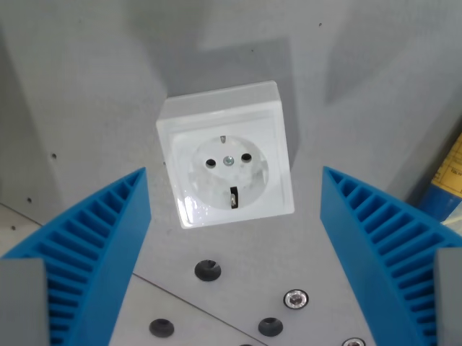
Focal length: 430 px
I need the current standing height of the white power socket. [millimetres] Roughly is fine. The white power socket stands 48 mm high.
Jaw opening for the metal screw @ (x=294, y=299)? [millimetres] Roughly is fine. Side to side, the width of the metal screw @ (x=294, y=299) is about 17 mm.
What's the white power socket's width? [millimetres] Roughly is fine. From the image, the width of the white power socket is estimated at 61 mm.
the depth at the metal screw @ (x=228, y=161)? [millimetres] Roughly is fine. Relative to the camera, the metal screw @ (x=228, y=161) sits at a depth of 232 mm.
